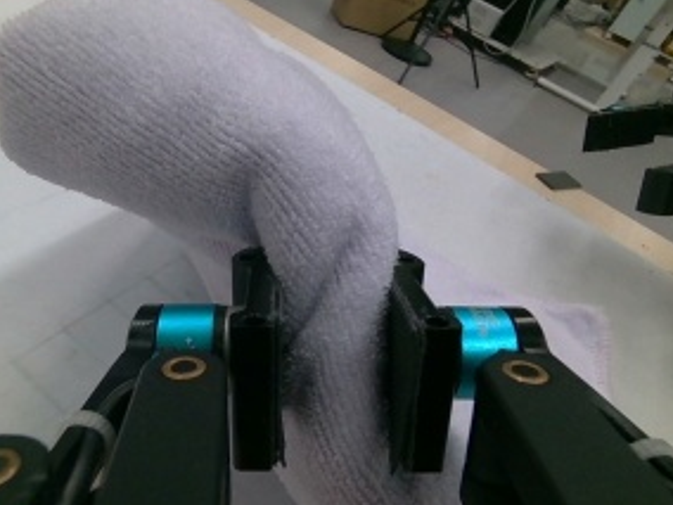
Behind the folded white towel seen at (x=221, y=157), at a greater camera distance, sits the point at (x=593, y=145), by 9.7 inches.
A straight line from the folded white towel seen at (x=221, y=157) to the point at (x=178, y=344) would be 1.3 inches long.
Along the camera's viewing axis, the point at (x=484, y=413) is 2.8 inches out.
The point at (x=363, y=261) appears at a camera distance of 3.5 inches.
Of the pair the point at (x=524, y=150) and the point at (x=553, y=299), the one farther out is the point at (x=524, y=150).
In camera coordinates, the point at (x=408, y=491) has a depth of 3.4 inches.
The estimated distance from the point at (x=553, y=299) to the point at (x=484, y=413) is 9.6 inches.
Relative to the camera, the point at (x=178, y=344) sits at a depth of 3.1 inches.
